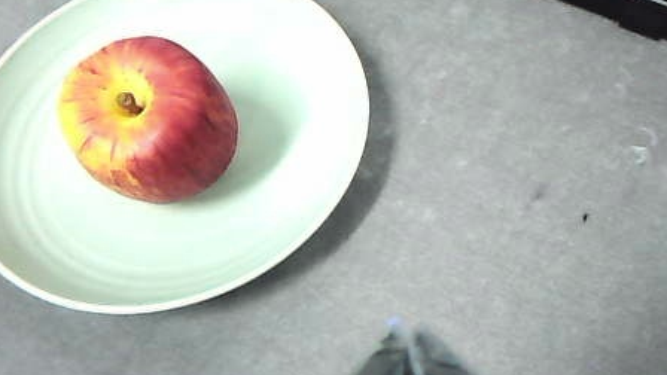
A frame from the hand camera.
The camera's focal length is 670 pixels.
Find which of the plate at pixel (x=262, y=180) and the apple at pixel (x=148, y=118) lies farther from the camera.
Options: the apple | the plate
the plate
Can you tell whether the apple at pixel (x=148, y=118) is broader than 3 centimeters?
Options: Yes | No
Yes
